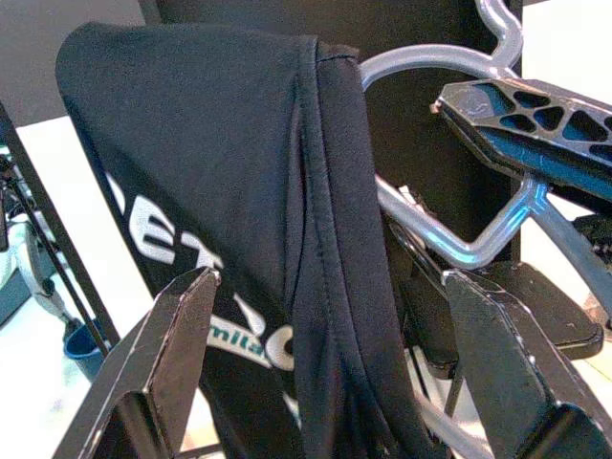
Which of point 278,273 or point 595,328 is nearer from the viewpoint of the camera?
point 278,273

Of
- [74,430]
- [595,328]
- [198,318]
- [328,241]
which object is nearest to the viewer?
[74,430]

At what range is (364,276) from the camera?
4.76 inches

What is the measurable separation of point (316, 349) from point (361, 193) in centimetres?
5.9

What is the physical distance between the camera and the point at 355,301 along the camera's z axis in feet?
0.409

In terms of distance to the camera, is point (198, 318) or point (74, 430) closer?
point (74, 430)

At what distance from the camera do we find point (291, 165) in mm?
127

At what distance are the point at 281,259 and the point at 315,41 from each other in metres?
0.080

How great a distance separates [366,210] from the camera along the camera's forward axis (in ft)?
0.398

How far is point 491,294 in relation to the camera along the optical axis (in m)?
0.088

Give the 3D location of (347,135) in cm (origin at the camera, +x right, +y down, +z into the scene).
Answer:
(1.3, -3.1, 13.3)

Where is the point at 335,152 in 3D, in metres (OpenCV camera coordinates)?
(0.009, -0.025, 0.131)

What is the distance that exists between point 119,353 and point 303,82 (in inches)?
4.15

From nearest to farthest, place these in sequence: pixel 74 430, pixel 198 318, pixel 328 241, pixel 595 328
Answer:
pixel 74 430 < pixel 198 318 < pixel 328 241 < pixel 595 328

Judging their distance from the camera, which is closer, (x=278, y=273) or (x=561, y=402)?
(x=561, y=402)

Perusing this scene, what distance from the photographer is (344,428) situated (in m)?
0.140

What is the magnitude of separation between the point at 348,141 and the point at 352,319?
6.0 cm

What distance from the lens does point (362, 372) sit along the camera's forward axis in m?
0.135

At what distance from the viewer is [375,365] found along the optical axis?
0.134 metres

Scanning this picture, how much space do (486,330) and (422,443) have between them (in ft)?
0.236

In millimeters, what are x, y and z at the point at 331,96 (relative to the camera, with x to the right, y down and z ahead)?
(8, -46, 138)

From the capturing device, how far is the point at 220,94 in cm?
14.2

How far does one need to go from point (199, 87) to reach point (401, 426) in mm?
143
